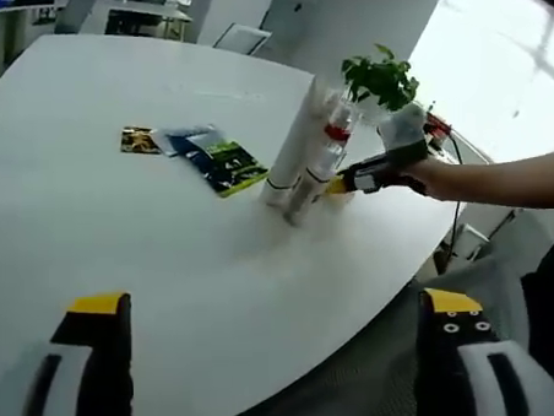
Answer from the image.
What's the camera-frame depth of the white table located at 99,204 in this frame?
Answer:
Approximately 0.8 ft
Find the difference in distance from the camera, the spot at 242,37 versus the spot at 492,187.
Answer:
Approximately 2.9 ft
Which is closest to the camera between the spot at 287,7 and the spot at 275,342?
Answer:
The spot at 275,342
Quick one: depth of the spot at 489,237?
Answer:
Approximately 5.9 ft
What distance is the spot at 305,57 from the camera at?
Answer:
Approximately 9.5 ft
